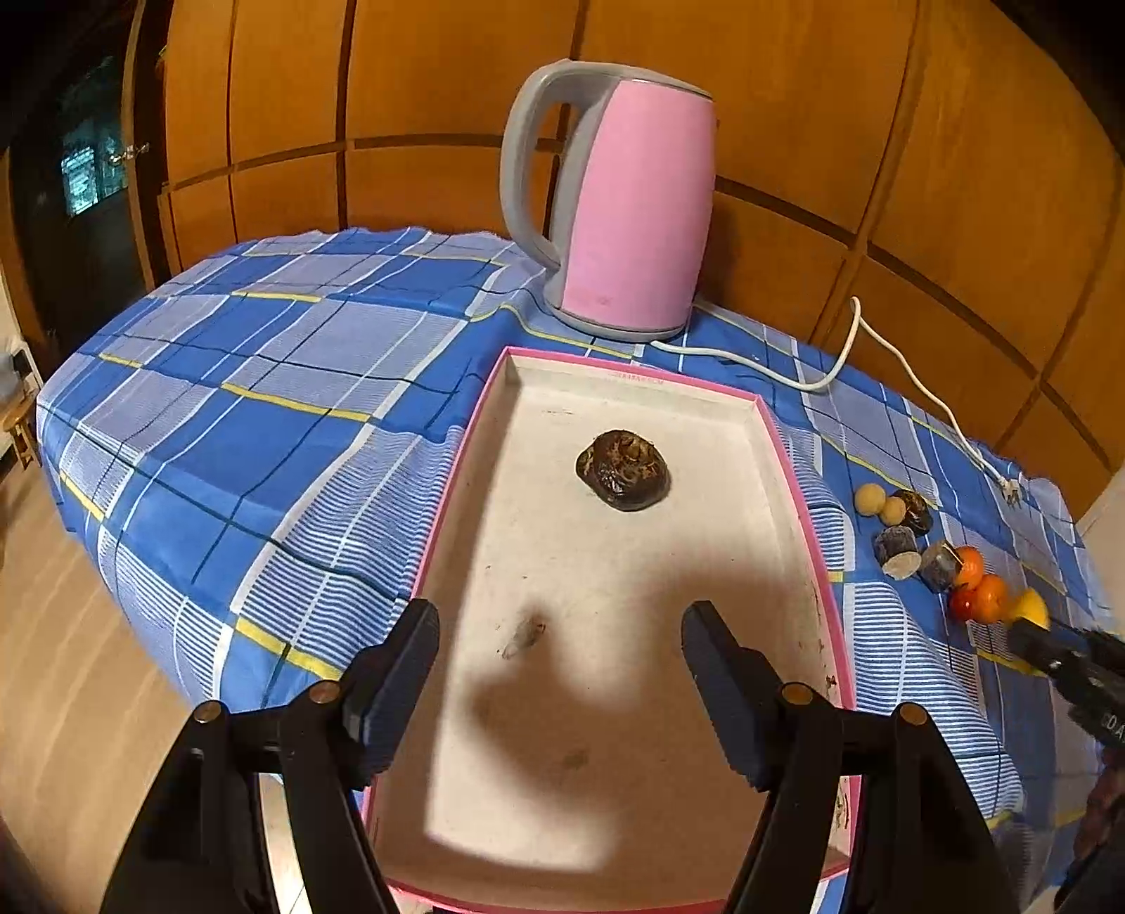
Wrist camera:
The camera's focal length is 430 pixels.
- the dark brown hairy round fruit seen at (x=623, y=467) width (real): 5 centimeters
- range the dark brown hairy round fruit seen at (x=623, y=467) to the blue checked cloth seen at (x=252, y=442): 24 centimeters
- depth reading for the pink kettle: 29 centimeters
